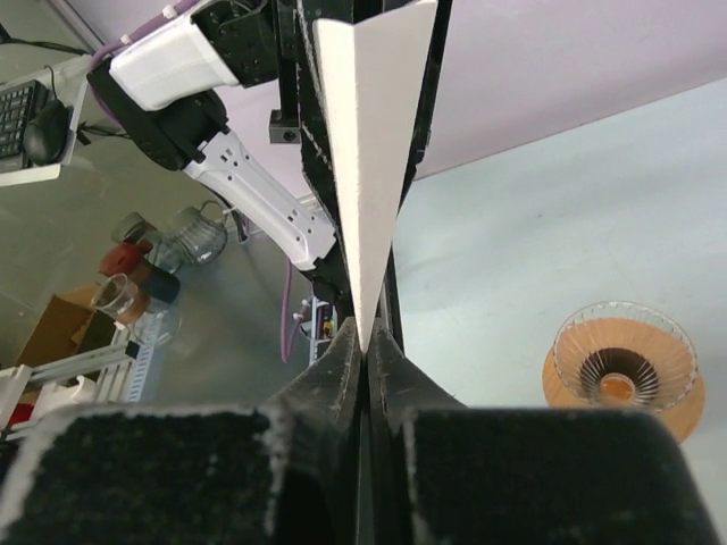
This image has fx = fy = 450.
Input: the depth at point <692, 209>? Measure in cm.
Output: About 58.8 centimetres
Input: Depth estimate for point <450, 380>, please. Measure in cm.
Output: About 58.1 centimetres
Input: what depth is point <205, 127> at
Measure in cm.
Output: About 49.3 centimetres
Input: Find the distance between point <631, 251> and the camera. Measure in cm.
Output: About 58.8 centimetres
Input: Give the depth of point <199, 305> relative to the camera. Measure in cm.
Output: About 86.6 centimetres
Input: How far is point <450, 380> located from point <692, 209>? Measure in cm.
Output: About 39.7 centimetres
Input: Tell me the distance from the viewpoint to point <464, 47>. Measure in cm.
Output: About 70.8 centimetres
